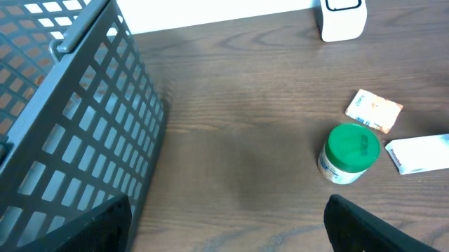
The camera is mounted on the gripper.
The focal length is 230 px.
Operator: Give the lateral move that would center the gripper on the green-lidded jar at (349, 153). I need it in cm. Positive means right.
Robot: +16.5
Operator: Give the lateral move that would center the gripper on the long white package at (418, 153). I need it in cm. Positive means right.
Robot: +29.4
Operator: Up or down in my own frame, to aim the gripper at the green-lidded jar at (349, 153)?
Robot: down
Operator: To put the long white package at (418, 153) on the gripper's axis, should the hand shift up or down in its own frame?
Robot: down
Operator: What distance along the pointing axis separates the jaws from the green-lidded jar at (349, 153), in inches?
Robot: 7.4
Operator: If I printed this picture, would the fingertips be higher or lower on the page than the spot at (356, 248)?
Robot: higher
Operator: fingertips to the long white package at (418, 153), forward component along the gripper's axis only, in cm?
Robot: 22.2
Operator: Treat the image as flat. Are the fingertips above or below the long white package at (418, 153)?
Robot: below
